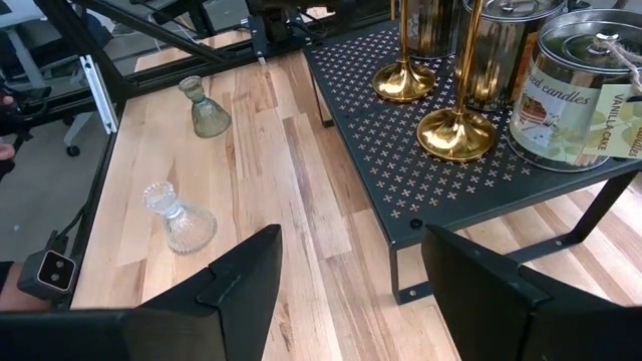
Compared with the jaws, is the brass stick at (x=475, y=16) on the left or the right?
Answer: right
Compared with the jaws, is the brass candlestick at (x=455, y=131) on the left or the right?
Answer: right
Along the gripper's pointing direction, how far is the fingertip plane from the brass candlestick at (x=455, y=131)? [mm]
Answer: 182 millimetres
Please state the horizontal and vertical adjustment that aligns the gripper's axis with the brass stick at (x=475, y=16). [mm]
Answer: 89 millimetres right, 84 millimetres up
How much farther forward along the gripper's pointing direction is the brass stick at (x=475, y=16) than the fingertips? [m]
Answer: 0.146 metres
